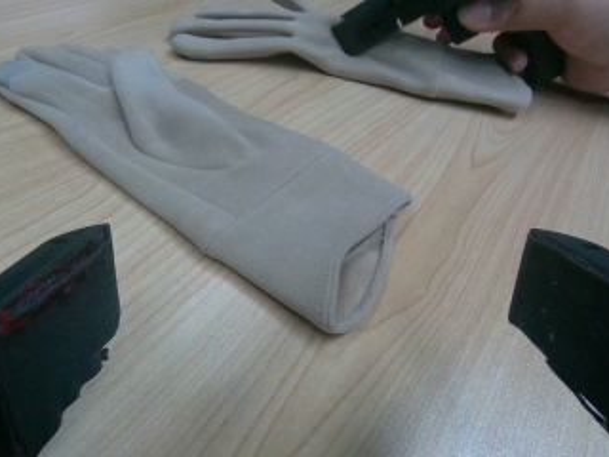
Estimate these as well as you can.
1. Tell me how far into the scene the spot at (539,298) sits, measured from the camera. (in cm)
8.7 centimeters
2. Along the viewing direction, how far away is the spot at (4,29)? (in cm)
28.2 centimeters
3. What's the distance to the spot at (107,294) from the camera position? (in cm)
8.0 centimeters
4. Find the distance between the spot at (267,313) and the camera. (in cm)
14.5 centimeters
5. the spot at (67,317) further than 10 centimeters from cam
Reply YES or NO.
NO
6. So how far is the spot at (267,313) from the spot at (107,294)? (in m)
0.072 meters
